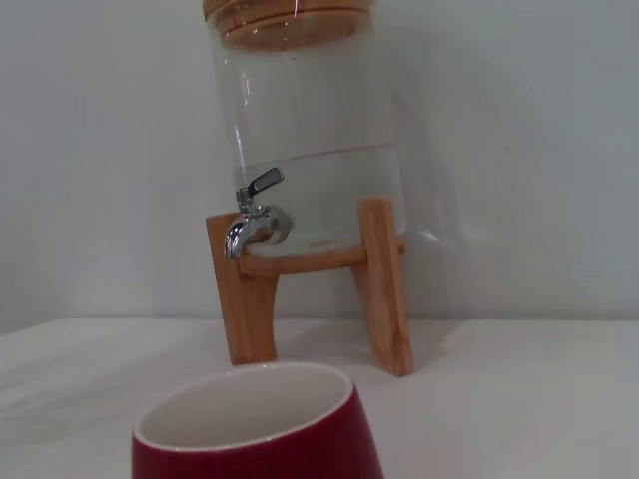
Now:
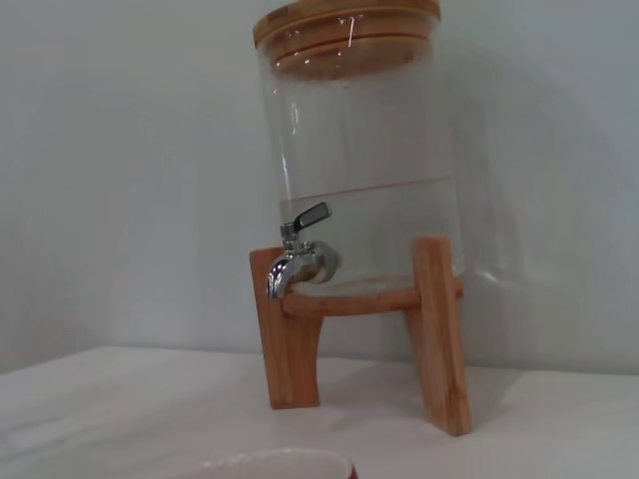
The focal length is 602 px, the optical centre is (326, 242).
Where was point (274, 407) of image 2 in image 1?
[234, 363]
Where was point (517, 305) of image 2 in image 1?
[455, 261]
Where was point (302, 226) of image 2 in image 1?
[256, 190]
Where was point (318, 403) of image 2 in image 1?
[275, 358]
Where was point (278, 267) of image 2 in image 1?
[234, 230]
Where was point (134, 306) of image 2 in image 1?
[88, 278]
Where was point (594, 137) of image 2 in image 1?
[521, 104]
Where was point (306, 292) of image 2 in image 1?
[261, 254]
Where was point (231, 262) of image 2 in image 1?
[185, 231]
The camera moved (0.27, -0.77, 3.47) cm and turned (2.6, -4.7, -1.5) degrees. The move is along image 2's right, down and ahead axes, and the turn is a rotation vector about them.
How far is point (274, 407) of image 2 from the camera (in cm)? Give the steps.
Match in image 1: (234, 363)
Lens distortion: small
With the camera's turn undone = (234, 363) rotated by (-2.6, 4.7, 1.5) degrees = (280, 389)
Disparity in y = 389 - 407 = -18 px
Pixels from centre = 389 - 242 = 147 px
Depth = (focal length * move down - pixels from centre * move ahead) / disparity = (602 * (-0.77) - 147 * 3.47) / (-18) = (-463.54 - 510.09) / (-18) = -973.63 / (-18) = 54.1 cm
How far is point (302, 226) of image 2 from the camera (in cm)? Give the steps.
Match in image 1: (256, 190)
Lens distortion: small
With the camera's turn undone = (256, 190) rotated by (-2.6, 4.7, 1.5) degrees = (307, 217)
Disparity in y = 217 - 226 = -9 px, too small to triangulate
Estimated depth ≈ 43.6 cm
